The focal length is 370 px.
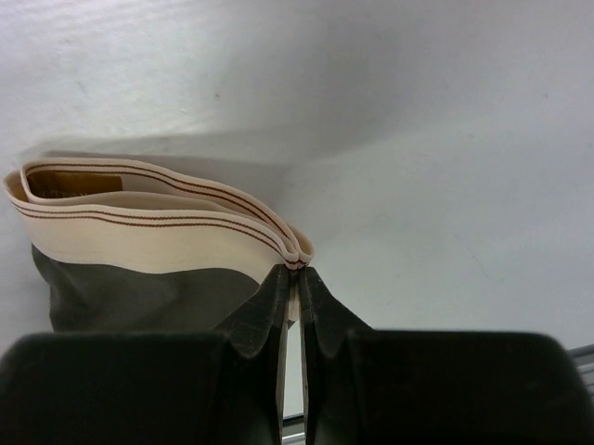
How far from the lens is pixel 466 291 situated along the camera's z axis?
0.267 metres

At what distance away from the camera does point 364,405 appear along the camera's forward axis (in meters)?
0.034

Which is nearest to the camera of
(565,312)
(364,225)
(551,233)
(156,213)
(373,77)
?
(156,213)

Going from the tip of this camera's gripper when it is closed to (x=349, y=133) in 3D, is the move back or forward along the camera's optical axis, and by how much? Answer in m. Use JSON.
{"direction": "forward", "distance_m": 0.037}

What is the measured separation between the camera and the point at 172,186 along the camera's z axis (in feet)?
0.518

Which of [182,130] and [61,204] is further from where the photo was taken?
[182,130]

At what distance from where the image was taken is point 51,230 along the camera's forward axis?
0.157 meters

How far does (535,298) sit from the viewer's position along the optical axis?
28.3 cm

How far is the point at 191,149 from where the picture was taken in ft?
0.590

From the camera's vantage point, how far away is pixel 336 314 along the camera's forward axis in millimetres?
91

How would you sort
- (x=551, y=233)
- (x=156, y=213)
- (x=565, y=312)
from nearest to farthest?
(x=156, y=213), (x=551, y=233), (x=565, y=312)

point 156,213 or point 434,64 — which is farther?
point 434,64

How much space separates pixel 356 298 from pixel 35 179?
7.78 inches

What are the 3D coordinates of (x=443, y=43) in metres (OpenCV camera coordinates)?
(0.068, -0.082, 0.167)

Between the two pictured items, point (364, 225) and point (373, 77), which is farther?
point (364, 225)

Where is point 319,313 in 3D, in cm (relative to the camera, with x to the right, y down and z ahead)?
(0.6, 2.3, 9.2)

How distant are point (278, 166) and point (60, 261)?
0.115 meters

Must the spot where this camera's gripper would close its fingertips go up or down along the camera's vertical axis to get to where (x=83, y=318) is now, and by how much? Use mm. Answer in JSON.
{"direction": "down", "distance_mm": 33}

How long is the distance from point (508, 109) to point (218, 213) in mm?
160

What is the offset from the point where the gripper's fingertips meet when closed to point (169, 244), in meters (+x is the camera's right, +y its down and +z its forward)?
(-0.051, -0.009, 0.007)

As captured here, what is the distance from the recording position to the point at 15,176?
0.152 meters

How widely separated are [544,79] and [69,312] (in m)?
0.274

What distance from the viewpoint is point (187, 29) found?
0.150 m

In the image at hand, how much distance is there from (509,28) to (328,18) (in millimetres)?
86

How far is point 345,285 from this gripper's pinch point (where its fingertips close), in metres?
0.107

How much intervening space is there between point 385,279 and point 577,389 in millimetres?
224

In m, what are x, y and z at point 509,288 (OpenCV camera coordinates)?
(0.161, 0.051, 0.273)
